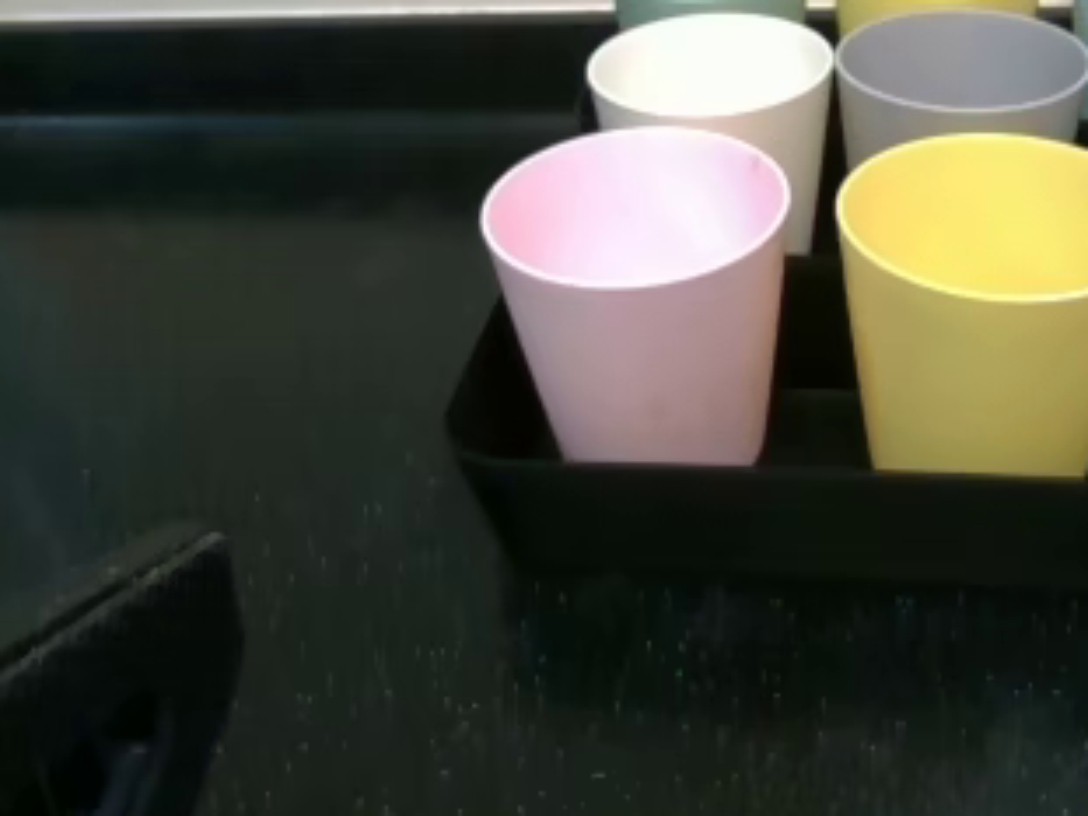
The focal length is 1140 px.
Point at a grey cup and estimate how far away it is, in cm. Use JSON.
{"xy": [946, 71], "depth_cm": 36.2}
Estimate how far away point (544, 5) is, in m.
0.505
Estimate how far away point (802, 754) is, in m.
0.245
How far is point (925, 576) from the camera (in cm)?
27.5
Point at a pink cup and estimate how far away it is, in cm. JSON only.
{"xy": [627, 222], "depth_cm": 30.1}
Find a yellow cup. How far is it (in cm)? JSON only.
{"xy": [1002, 225], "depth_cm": 29.3}
